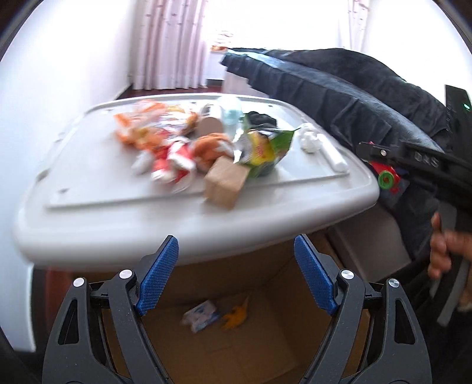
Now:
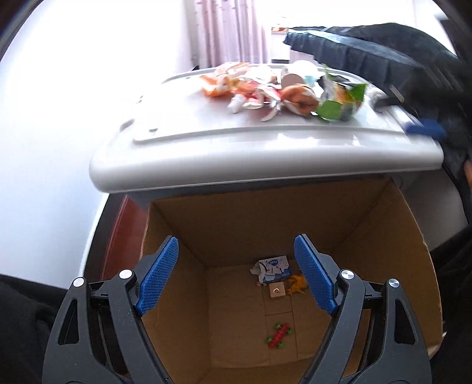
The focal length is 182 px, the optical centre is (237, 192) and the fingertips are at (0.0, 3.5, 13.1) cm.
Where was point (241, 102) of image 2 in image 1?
[147, 161]
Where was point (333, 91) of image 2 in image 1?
[250, 147]
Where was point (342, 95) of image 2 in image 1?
[263, 149]
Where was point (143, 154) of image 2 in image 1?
[54, 226]
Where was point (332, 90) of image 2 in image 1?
[250, 146]
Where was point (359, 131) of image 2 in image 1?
[281, 187]
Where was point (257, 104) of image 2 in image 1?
[160, 169]
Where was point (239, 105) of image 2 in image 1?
[146, 163]
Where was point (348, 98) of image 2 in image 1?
[269, 152]
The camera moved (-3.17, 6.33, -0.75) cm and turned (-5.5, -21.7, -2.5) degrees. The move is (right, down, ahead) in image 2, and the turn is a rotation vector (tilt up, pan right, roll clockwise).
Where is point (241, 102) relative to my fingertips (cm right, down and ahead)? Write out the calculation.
Same point in image 1: (147, 161)
Lens distortion: too large to triangulate
Depth ≈ 23.6 cm
Right of the camera ≈ 0.5 cm
Down from the camera ≈ -12.8 cm
Offset = (right, down, depth) − fingertips = (0.5, -12.8, 23.6) − (0.0, 3.5, 13.1) = (0.5, -16.3, 10.5) cm
If I closed now, would that point be between the fingertips? no
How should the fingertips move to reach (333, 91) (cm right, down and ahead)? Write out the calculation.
Same point in image 1: (250, 147)
Lens distortion: too large to triangulate
Depth ≈ 17.9 cm
Right of the camera ≈ 12.0 cm
Down from the camera ≈ -12.7 cm
Offset = (right, down, depth) − fingertips = (12.0, -12.7, 17.9) − (0.0, 3.5, 13.1) = (12.0, -16.2, 4.8) cm
If I closed now, would that point be between the fingertips? no
